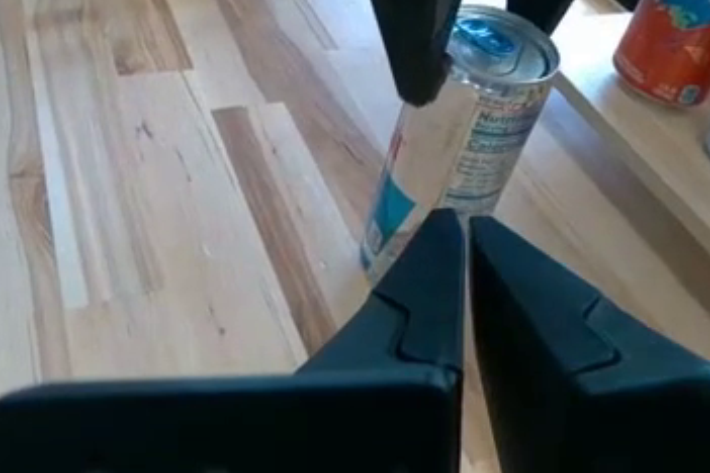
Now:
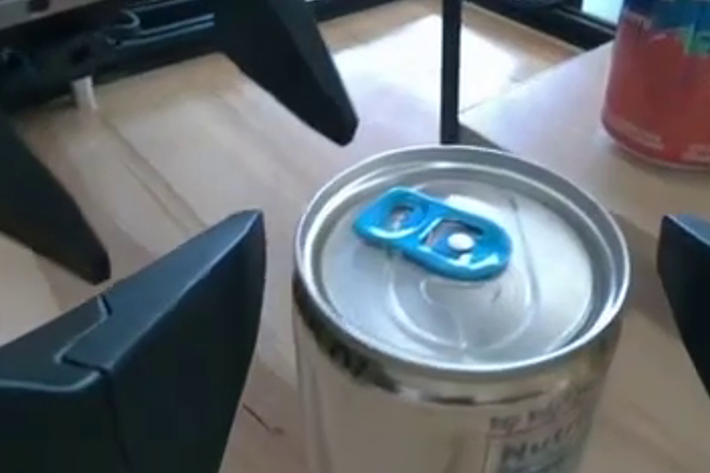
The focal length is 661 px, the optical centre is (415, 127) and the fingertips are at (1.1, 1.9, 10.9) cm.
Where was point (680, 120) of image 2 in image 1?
[658, 66]
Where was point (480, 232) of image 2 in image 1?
[503, 42]
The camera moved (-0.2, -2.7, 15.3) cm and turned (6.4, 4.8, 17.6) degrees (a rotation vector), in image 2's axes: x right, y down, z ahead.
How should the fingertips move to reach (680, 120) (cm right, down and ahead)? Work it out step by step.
Same point in image 1: (658, 66)
Lens distortion: small
Corrected for the turn = (658, 66) rotated by (-6.4, -4.8, -17.6) degrees = (578, 80)
Disparity in x = 578 - 680 = -102 px
Pixels from centre = 578 - 415 = 163 px
Depth = (focal length · move right - pixels from centre · move ahead) / disparity = (661 · (-0.2) - 163 · 15.3) / (-102) = (-132.2 - 2493.9) / (-102) = -2626.1 / (-102) = 25.7 cm
Right of the camera = (x - centre x) · depth / focal length = (680 - 415) · 25.7 / 661 = 10.3 cm
Down from the camera = (y - centre y) · depth / focal length = (120 - 127) · 25.7 / 661 = -0.3 cm
Offset = (right, down, depth) - fingertips = (10.3, -0.3, 25.7) - (1.1, 1.9, 10.9) = (9.2, -2.2, 14.8) cm
Between the fingers? no
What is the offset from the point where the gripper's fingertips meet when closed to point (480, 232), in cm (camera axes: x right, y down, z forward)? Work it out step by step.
Same point in image 1: (503, 42)
Lens distortion: small
Corrected for the turn = (503, 42) rotated by (-6.4, -4.8, -17.6) degrees = (429, 102)
Disparity in y = 102 - 232 = -130 px
Pixels from centre = 102 - 127 = -25 px
Depth = (focal length · move down - pixels from centre · move ahead) / disparity = (661 · (-2.7) - (-25) · 15.3) / (-130) = (-1784.7 - (-382.5)) / (-130) = -1402.2 / (-130) = 10.8 cm
Right of the camera = (x - centre x) · depth / focal length = (480 - 415) · 10.8 / 661 = 1.1 cm
Down from the camera = (y - centre y) · depth / focal length = (232 - 127) · 10.8 / 661 = 1.7 cm
Offset = (right, down, depth) - fingertips = (1.1, 1.7, 10.8) - (1.1, 1.9, 10.9) = (0.0, -0.2, -0.1) cm
Between the fingers? yes
